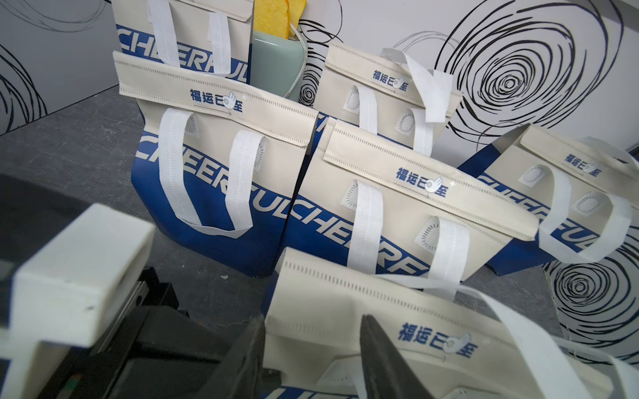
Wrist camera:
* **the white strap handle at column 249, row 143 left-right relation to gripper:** Left.
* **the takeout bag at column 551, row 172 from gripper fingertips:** 0.428 m.
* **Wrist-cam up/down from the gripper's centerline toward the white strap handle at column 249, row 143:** Up.
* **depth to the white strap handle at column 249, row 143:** 0.204 m.
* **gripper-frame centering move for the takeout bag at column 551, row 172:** Right: 0.347 m and down: 0.026 m.
